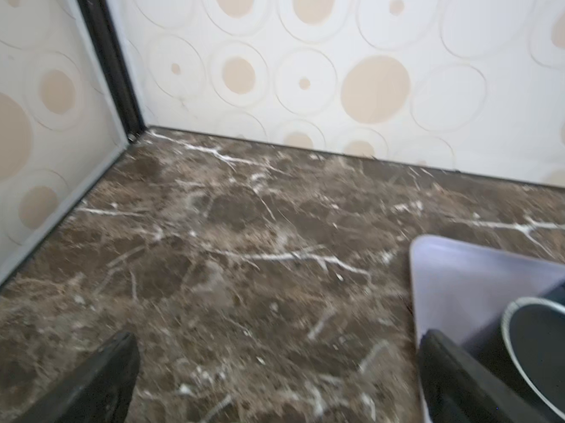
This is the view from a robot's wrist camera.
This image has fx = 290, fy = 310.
[request] how far sideways is the lilac tray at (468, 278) from the tool tip
Round it.
[reply] 23 centimetres right
[request] Give the along-axis distance from the fingertip plane to the lilac tray. Round it.
[reply] about 19 centimetres
